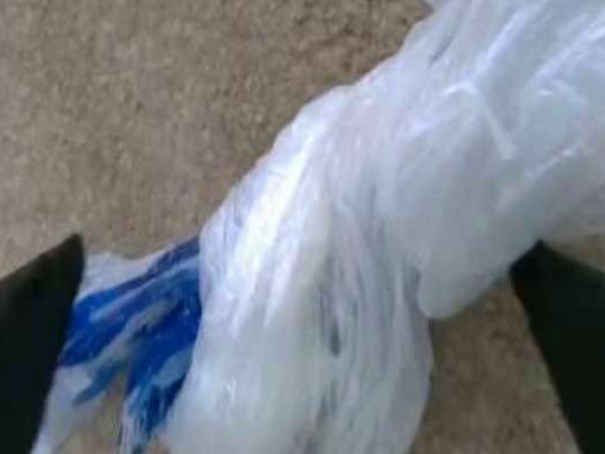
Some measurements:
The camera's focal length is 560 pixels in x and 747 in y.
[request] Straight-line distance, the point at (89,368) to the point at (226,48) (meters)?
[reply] Somewhere around 0.071 meters.
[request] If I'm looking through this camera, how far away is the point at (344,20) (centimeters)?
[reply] It's 14.0 centimeters away.
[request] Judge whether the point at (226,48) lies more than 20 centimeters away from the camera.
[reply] No
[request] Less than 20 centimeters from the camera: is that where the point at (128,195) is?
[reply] Yes
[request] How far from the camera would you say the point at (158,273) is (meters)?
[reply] Maybe 0.133 meters.
